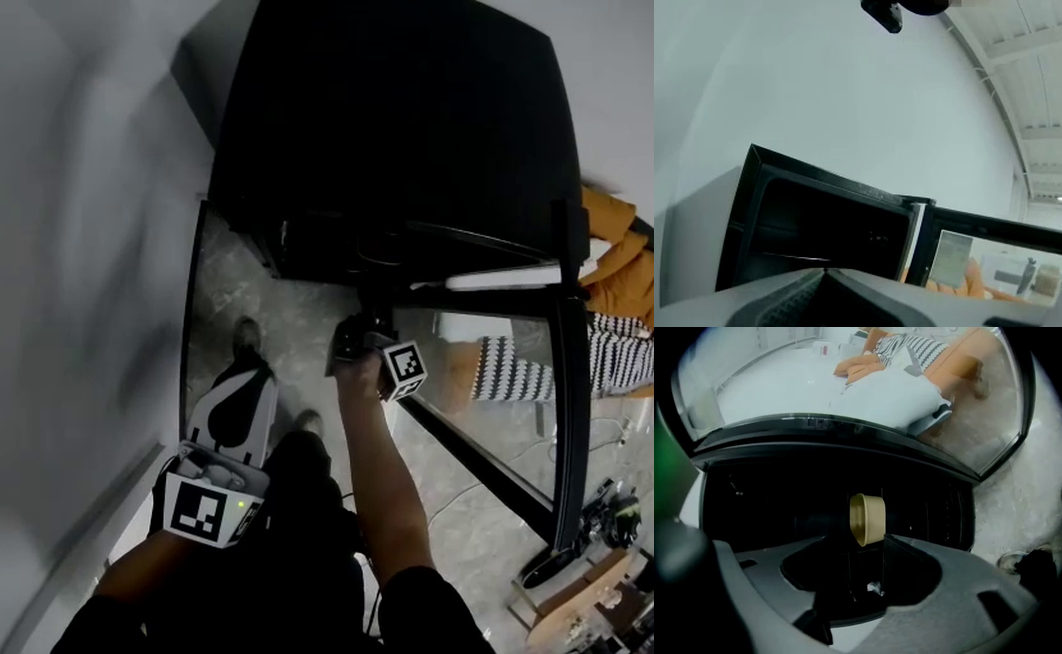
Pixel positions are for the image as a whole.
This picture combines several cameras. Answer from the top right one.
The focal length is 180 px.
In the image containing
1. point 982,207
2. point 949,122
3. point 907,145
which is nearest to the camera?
point 907,145

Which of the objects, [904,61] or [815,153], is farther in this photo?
[904,61]

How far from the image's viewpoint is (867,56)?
80.9 cm

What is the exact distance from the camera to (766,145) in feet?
1.63

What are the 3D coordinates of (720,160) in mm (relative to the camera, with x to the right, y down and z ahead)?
(-379, -14, 407)

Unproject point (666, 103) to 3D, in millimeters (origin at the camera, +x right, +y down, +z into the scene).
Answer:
(-492, -176, 298)

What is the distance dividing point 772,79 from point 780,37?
18.8 cm

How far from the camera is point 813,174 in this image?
0.25 meters

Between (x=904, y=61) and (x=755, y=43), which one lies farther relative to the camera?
(x=904, y=61)

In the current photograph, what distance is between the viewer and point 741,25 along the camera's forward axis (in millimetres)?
450

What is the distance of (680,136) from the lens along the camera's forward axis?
32.6cm

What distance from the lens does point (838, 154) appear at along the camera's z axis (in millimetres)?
665

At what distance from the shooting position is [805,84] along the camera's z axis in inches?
23.50

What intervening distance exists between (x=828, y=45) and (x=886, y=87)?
1.118ft

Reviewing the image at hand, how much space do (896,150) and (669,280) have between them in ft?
3.30

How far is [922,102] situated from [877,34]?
46.5 cm

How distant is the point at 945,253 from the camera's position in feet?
1.11
